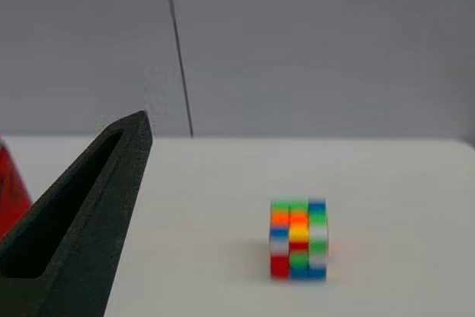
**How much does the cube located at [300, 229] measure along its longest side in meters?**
0.083

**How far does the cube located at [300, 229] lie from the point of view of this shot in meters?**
0.492

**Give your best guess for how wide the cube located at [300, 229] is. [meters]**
0.057

